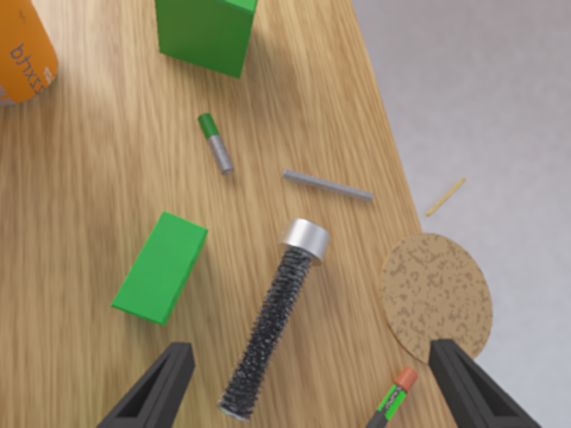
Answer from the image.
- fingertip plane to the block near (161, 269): 2.3 inches
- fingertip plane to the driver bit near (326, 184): 5.8 inches
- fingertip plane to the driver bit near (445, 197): 7.3 inches
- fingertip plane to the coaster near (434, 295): 4.9 inches
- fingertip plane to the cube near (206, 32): 6.2 inches
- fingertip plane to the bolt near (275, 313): 2.7 inches
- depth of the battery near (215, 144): 8.5 inches
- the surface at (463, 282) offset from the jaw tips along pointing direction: 5.4 inches
